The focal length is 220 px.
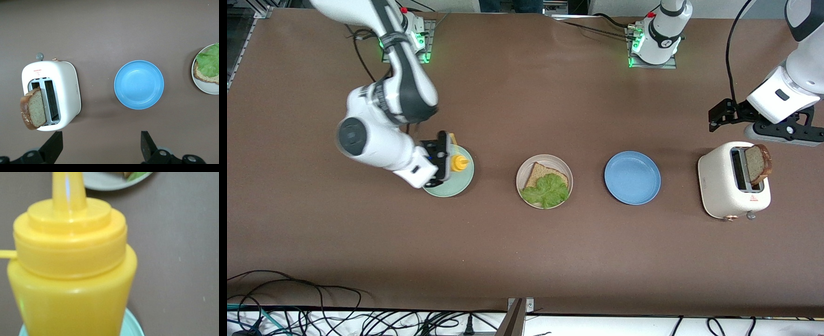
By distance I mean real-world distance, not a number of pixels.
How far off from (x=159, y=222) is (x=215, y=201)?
90 millimetres

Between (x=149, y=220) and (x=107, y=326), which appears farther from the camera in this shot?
(x=149, y=220)

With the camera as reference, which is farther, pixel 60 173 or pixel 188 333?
pixel 188 333

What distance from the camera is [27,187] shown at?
0.379 m

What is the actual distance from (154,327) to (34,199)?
0.288 metres

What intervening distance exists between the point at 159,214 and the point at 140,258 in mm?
75

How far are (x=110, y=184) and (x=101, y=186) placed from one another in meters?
0.013

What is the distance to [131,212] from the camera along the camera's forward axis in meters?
0.354

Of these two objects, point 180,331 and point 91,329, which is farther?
point 180,331

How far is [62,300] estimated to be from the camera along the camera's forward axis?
0.197 feet

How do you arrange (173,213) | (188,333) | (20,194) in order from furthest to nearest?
(20,194), (173,213), (188,333)

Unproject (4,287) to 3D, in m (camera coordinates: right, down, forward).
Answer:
(-0.177, 0.056, 0.361)

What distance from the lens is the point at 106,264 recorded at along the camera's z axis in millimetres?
64

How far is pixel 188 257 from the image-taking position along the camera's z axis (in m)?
0.336

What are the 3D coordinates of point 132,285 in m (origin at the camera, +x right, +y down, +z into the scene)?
(0.036, 0.049, 0.339)

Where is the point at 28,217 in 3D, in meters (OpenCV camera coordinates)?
(-0.025, -0.011, 0.066)

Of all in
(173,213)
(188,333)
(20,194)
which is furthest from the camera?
(20,194)

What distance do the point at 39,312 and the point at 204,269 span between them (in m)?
0.313

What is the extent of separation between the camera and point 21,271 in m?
0.066

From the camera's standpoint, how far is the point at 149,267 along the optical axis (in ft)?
1.115

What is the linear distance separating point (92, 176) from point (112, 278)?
313 millimetres

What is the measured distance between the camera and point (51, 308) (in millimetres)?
61

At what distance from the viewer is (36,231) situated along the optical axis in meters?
0.062
